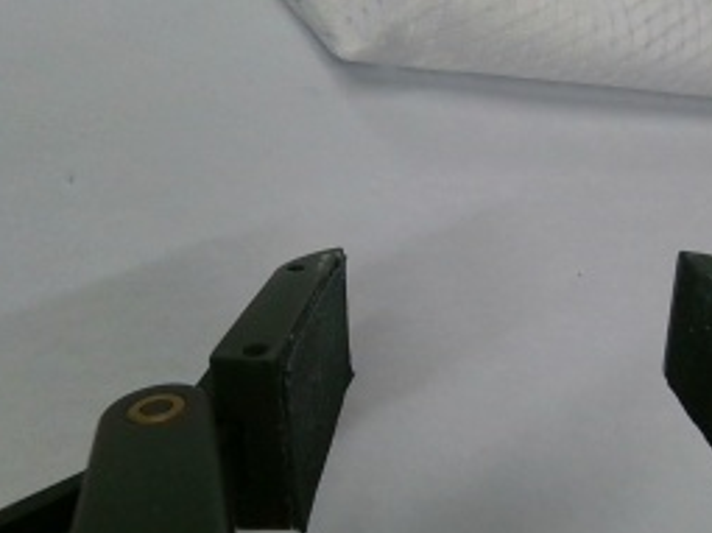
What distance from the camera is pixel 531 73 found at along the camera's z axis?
0.168m

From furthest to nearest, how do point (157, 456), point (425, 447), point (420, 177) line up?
point (420, 177) → point (425, 447) → point (157, 456)

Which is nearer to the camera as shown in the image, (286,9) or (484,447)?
(484,447)

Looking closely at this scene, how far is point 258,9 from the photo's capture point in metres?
0.161

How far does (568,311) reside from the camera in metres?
0.147

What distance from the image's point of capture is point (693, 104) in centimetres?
18.3

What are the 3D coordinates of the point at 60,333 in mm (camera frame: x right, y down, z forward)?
(-56, 13, 125)

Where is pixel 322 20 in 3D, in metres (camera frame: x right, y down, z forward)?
(-0.008, -0.062, 0.157)

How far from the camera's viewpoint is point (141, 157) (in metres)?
0.141

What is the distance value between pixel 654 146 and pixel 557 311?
0.222ft

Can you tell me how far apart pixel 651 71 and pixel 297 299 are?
0.143 metres

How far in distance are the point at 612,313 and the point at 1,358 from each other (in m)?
0.134

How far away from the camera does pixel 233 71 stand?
0.501 ft

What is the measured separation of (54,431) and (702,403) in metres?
0.112

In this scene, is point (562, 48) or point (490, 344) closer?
point (490, 344)

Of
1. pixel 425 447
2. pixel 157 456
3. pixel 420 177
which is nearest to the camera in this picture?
pixel 157 456

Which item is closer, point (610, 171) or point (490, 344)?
point (490, 344)

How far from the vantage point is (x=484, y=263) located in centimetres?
14.7

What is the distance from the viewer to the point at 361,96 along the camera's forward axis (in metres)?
0.158

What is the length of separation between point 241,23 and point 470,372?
103mm

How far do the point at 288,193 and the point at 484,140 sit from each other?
0.055 meters

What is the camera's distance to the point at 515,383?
137 millimetres

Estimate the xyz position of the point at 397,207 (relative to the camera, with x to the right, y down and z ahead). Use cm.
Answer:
(1.1, -1.4, 14.8)
